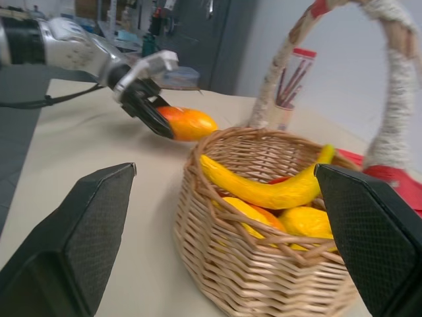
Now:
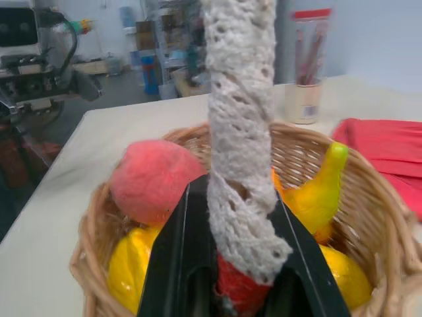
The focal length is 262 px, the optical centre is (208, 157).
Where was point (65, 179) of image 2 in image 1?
[57, 151]
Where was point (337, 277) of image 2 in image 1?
hidden
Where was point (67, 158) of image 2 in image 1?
[51, 128]
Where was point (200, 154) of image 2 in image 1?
[228, 153]
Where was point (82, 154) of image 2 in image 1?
[68, 127]
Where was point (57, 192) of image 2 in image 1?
[52, 164]
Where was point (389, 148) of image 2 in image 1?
hidden
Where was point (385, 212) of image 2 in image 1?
hidden
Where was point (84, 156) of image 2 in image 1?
[71, 130]
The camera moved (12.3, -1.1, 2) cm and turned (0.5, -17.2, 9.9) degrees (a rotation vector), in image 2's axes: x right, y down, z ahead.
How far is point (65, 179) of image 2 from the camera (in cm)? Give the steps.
Match in image 1: (57, 151)
Lens distortion: small
Without the rotation = (57, 151) rotated by (-0.5, 17.2, -9.9) degrees = (150, 171)
Parallax in x = 150 - 65 = 85 px
Pixels from centre = 150 - 208 = -58 px
Depth = (focal length * move right - pixels from centre * move ahead) / parallax = (262 * 12.3 - (-58) * 2) / 85 = (3222.6 - (-116)) / 85 = 3338.6 / 85 = 39.3 cm
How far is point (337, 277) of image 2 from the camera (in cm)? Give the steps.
Match in image 1: hidden, so can't triangulate
Estimated depth ~ 16.3 cm
